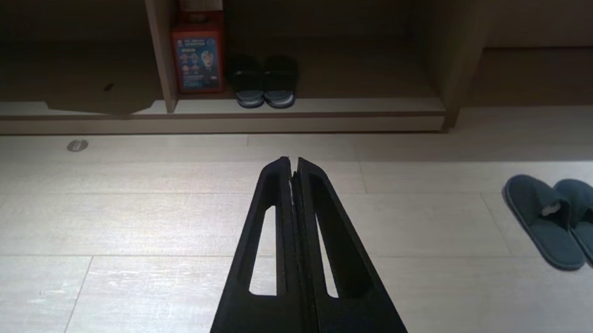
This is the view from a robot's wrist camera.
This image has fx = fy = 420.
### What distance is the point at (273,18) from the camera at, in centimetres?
Approximately 151.0 cm.

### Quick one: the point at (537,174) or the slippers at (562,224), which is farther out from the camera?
The point at (537,174).

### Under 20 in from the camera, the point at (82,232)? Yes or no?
No.

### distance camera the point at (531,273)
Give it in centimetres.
Approximately 90.8 cm.

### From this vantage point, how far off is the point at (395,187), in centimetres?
Approximately 108.7 cm.

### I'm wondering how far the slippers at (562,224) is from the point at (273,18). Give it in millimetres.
Approximately 1086 mm.

